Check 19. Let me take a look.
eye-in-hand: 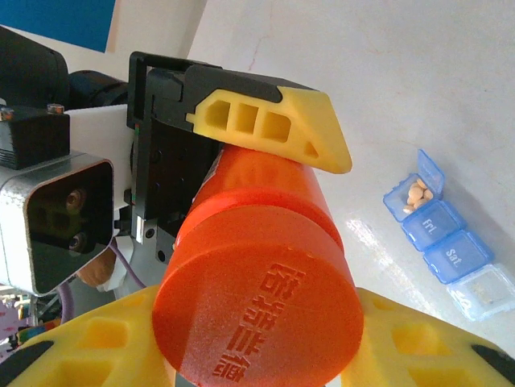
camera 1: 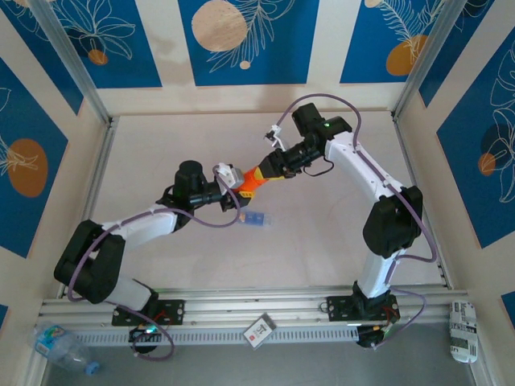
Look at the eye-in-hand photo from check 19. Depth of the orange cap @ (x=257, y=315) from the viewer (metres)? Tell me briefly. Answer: It's roughly 0.071 m from the lens.
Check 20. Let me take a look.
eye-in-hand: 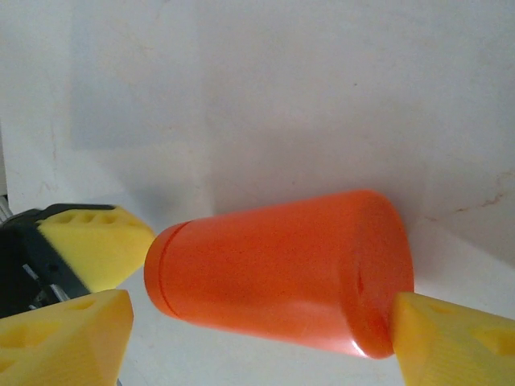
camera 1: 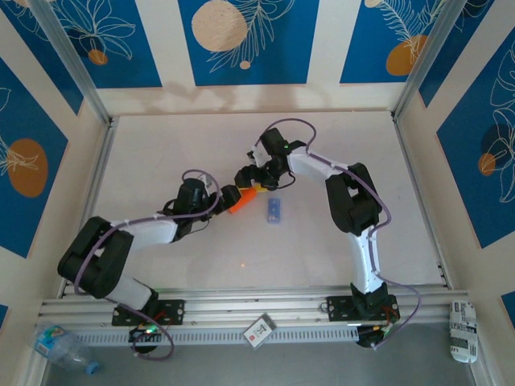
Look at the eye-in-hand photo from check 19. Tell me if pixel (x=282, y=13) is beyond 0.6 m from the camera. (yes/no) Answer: no
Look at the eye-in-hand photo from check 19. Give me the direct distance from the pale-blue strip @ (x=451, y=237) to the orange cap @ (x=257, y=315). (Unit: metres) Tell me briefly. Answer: approx 0.223 m
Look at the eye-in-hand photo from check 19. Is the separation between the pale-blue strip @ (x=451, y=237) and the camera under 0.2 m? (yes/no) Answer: no
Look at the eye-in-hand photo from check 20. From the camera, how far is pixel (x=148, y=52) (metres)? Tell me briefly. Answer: 0.197 m or so.
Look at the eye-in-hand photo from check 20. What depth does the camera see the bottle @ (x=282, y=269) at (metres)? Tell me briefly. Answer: Estimated at 0.096 m.
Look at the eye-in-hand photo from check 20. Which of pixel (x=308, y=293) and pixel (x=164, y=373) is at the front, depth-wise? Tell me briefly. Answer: Pixel (x=308, y=293), I think.
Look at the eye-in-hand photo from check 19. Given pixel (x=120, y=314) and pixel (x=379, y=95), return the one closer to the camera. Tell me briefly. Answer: Should be pixel (x=120, y=314).
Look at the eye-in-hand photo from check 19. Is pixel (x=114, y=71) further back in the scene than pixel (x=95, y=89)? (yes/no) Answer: yes
